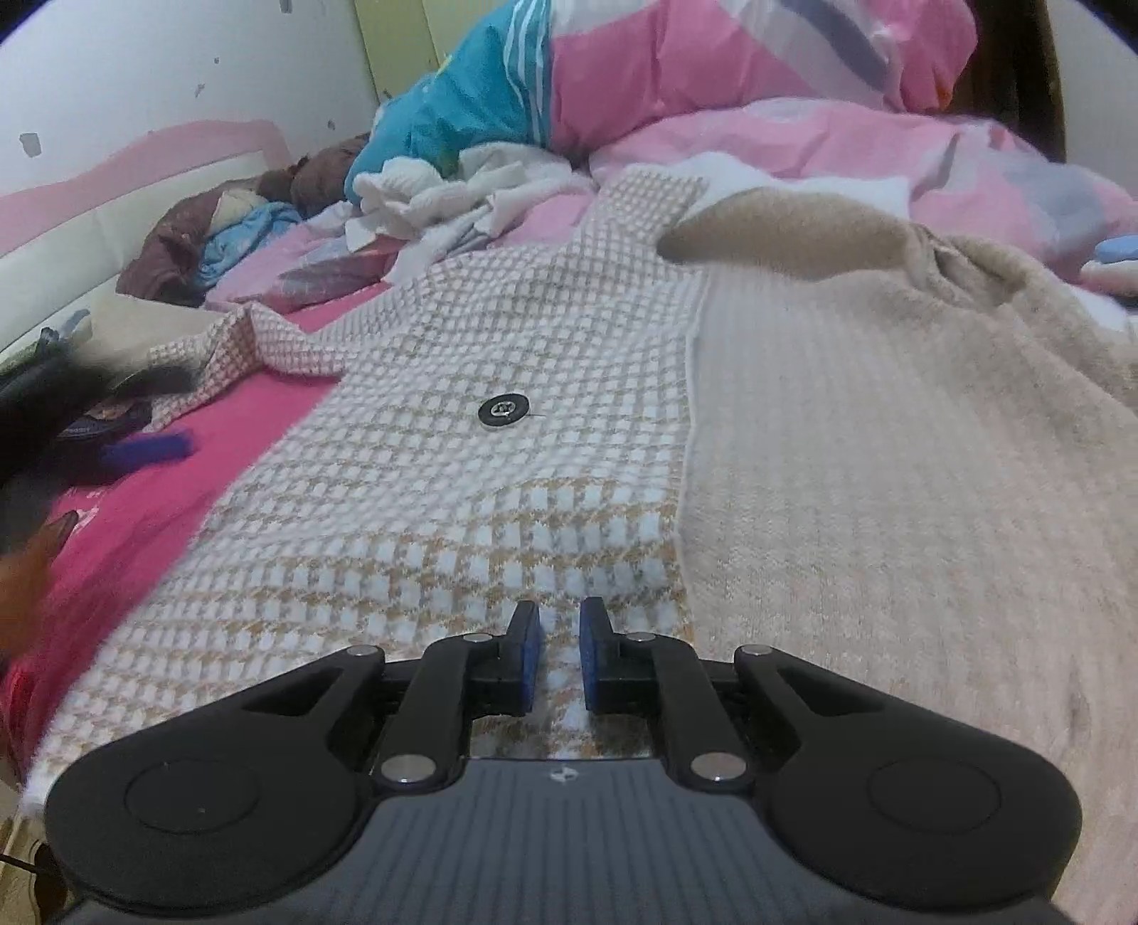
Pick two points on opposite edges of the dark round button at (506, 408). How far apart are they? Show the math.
Physical span ~ 2.8 cm
Opposite edges: (478, 416), (529, 403)
Span in pixels = sqrt((529 - 478)**2 + (416 - 403)**2) = 53 px
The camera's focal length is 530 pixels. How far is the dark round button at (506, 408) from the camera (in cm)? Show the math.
Distance from the camera = focal length * physical span / span in pixels = 530 * 2.8 / 53 = 28.0 cm
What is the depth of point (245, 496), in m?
0.255
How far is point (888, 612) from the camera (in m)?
0.131
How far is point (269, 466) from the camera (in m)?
0.277
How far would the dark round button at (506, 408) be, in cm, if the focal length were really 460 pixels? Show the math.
Distance from the camera = focal length * physical span / span in pixels = 460 * 2.8 / 53 = 24.3 cm
